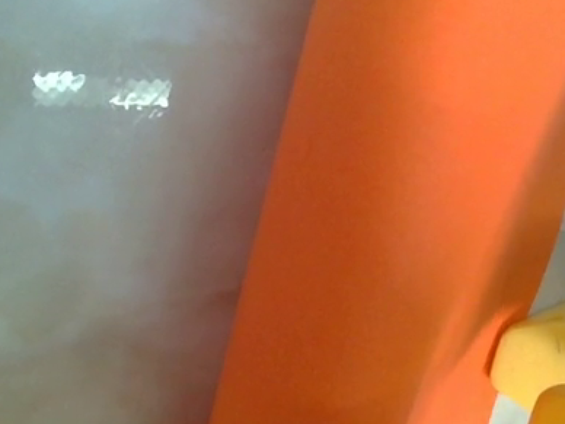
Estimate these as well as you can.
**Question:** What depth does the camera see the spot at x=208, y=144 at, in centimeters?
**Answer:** 8.5 cm

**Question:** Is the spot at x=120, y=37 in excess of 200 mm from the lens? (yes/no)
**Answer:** No

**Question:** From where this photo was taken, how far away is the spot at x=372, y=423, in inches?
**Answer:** 3.1 in

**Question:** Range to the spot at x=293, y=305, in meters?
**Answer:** 0.075 m

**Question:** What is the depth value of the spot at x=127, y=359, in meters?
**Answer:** 0.086 m

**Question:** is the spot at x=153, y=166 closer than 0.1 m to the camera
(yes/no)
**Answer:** Yes

